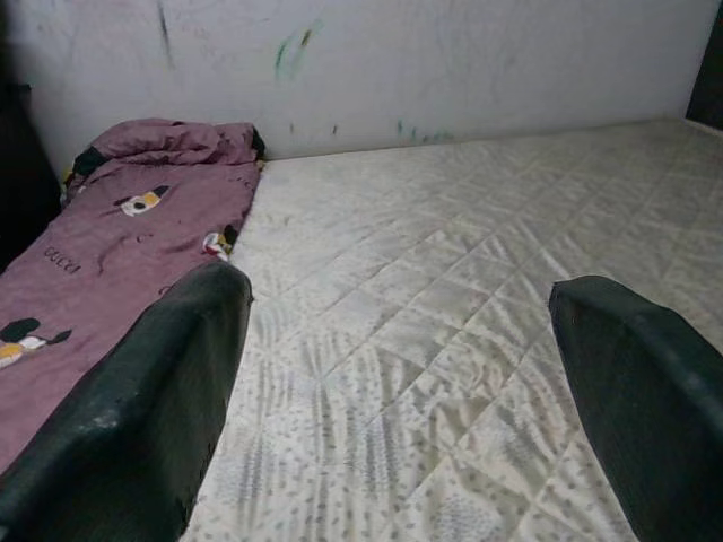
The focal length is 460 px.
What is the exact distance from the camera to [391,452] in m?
0.514

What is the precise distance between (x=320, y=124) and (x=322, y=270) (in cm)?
63.4

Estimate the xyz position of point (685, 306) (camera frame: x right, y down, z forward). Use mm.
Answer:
(478, 61, 678)

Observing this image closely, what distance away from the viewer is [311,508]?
468 millimetres

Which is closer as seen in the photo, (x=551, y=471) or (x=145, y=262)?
(x=551, y=471)

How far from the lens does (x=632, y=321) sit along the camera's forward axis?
0.075 meters

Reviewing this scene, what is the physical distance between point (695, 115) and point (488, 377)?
1239 mm

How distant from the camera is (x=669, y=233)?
85.4cm

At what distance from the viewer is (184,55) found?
119.3 cm

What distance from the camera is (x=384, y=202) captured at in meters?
1.041

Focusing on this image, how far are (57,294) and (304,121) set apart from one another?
0.772m

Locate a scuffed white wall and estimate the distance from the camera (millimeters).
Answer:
(452,58), 1255 millimeters

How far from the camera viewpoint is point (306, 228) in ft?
3.186

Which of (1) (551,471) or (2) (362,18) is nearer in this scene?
(1) (551,471)

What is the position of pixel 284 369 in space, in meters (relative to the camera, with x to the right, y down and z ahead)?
(-0.106, 0.143, 0.633)

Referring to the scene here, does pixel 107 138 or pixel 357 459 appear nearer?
pixel 357 459

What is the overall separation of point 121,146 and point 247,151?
0.338 metres

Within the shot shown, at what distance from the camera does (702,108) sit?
1.311 m
